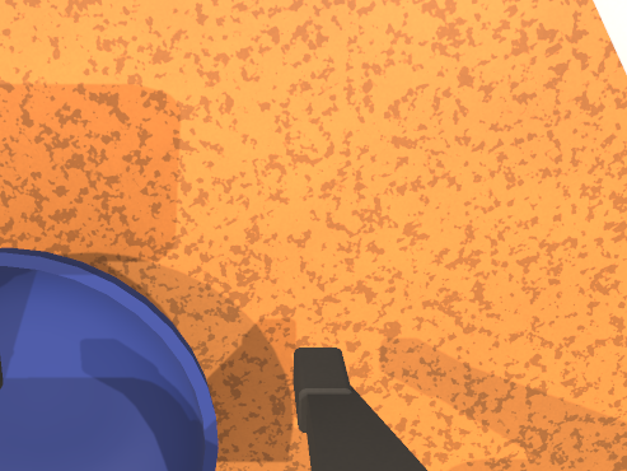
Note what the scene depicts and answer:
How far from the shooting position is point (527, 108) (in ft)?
0.553

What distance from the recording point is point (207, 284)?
6.92 inches

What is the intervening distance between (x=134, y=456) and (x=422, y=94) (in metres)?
0.116

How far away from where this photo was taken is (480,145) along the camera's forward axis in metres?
0.170

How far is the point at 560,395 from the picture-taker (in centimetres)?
19.5

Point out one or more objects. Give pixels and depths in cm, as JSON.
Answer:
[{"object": "bowl", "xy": [59, 401], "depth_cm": 17.8}]

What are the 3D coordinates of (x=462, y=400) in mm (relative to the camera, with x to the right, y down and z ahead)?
(39, 43, 193)

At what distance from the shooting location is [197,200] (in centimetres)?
16.8

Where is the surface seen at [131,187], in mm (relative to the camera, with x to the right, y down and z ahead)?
(-43, -11, 166)

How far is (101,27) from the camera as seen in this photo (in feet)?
0.501

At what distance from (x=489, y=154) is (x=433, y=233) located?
2.3 centimetres

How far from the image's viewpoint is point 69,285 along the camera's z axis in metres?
0.164

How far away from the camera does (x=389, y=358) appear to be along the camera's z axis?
0.614 feet
